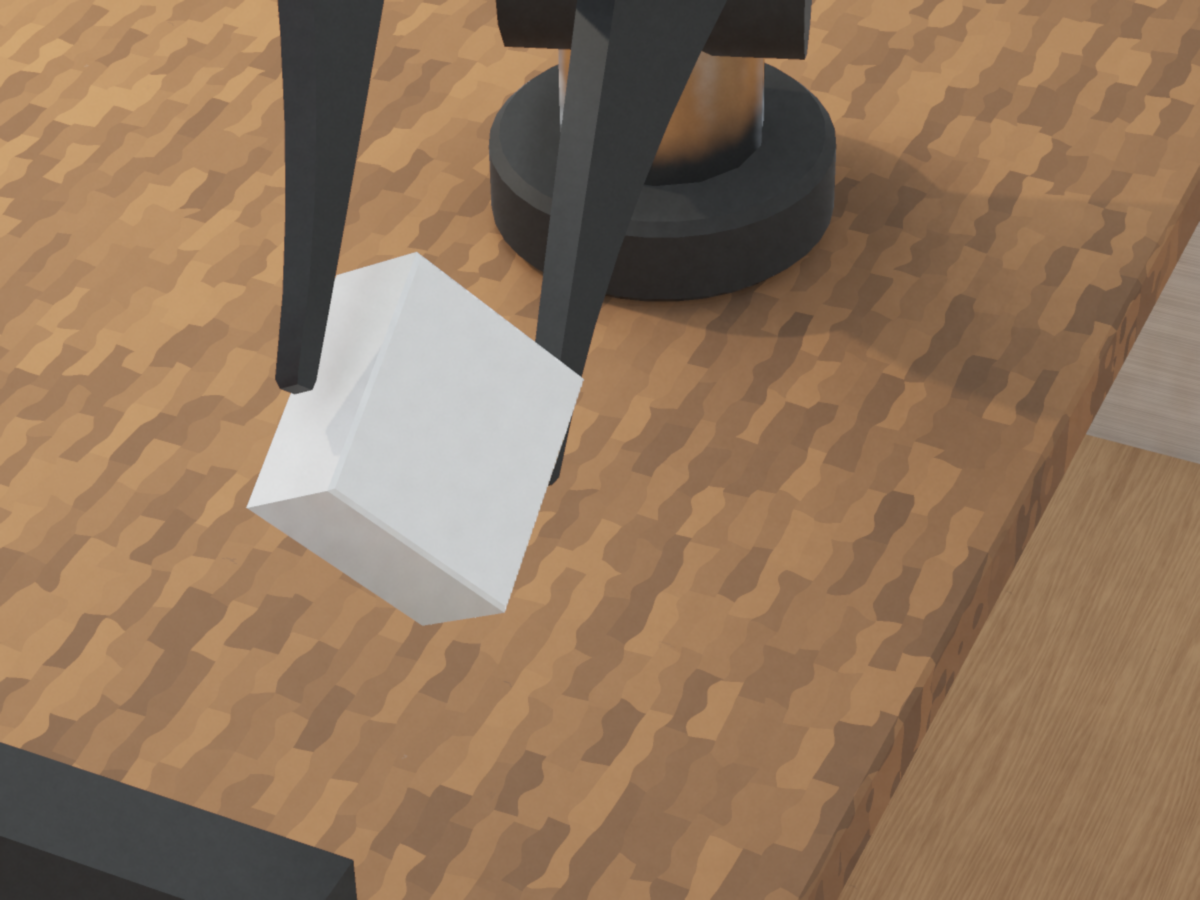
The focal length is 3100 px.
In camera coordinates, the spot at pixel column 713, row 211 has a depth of 1103 mm.
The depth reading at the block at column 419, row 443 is 575 mm.
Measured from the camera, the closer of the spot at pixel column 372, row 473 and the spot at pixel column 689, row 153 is the spot at pixel column 372, row 473.
